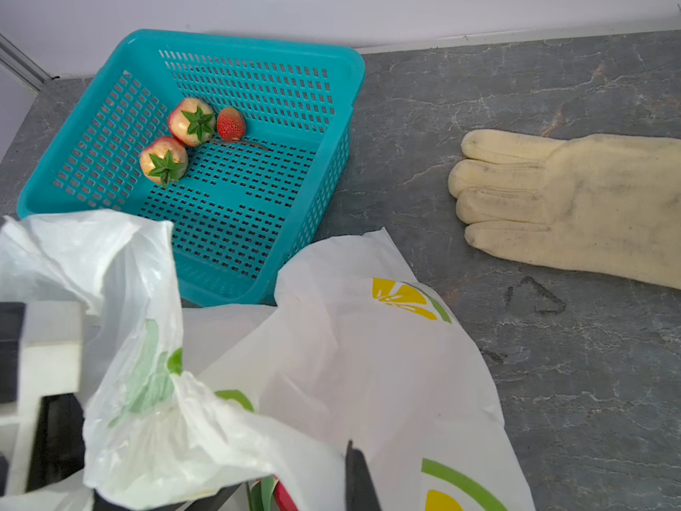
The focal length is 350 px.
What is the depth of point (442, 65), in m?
0.433
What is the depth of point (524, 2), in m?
0.405
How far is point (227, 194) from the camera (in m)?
0.453
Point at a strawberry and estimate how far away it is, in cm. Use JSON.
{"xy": [228, 120], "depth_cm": 45.5}
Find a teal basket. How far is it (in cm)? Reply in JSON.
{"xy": [246, 203], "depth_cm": 44.0}
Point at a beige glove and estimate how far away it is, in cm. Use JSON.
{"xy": [635, 207], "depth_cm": 31.4}
